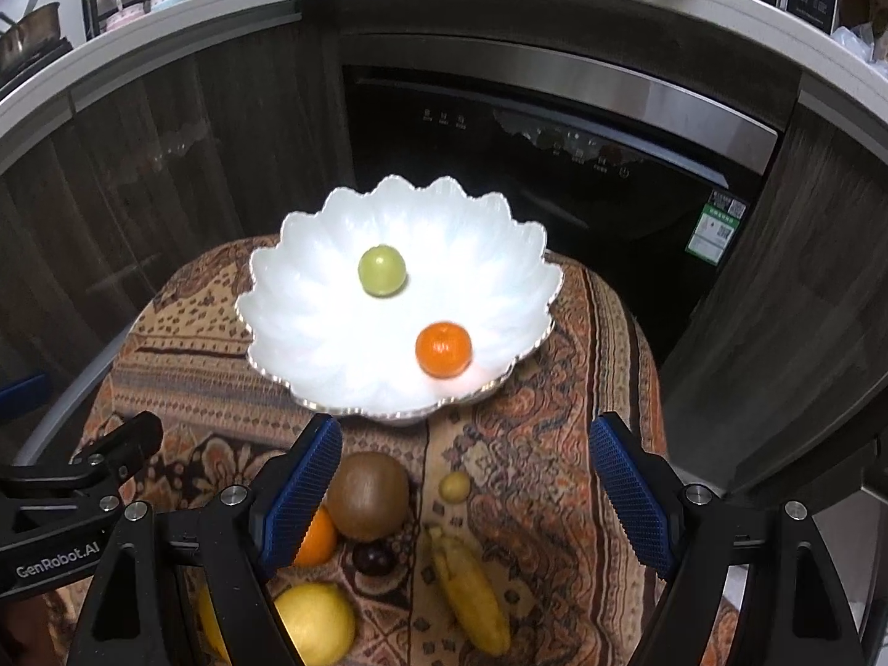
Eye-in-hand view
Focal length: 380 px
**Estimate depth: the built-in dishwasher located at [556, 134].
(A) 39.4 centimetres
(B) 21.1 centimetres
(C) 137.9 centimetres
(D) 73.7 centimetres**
A

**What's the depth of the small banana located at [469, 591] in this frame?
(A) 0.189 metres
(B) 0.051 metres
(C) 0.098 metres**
A

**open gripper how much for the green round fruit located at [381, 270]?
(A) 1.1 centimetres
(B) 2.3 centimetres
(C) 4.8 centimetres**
C

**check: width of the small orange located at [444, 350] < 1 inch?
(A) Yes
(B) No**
B

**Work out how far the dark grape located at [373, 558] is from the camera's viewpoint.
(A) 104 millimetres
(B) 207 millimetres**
B

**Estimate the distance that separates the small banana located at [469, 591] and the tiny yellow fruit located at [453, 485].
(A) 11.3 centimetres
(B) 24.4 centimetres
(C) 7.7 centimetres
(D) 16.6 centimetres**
C

